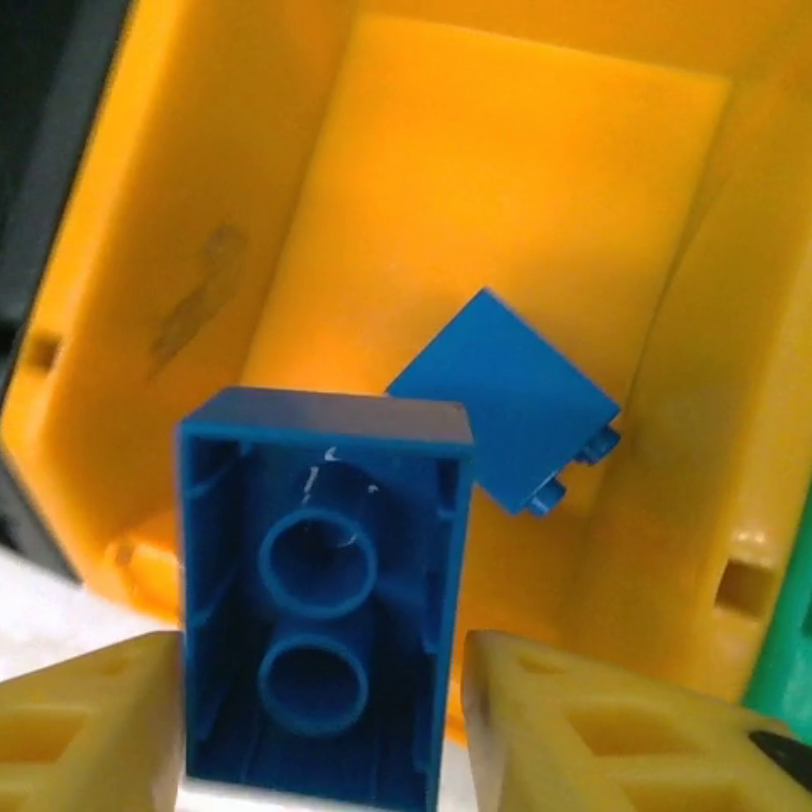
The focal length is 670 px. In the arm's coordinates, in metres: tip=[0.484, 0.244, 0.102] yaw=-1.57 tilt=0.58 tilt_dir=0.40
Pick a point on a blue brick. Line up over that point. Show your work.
Blue brick: pixel (322, 609)
Spot straight below the gripper: (326, 664)
Offset right in the image ≈ 0.004 m
Offset up in the image ≈ 0.011 m
Image right, in the arm's axes = (cos(yaw), sin(yaw)) = (cos(-1.57), sin(-1.57)) = (0.001, -1.000)
Image up, in the arm's axes = (-sin(yaw), cos(yaw)) = (1.000, 0.001)
Move = offset right · image right + offset up · image up = 0.004 · (0.001, -1.000) + 0.011 · (1.000, 0.001) = (0.011, -0.004) m
New position = tip + move = (0.484, 0.244) + (0.011, -0.004) = (0.495, 0.240) m
Distance to move = √(0.011² + (-0.004)²) = 0.012 m
Lined up already (within 0.02 m)? 0.012 < 0.02, so yes
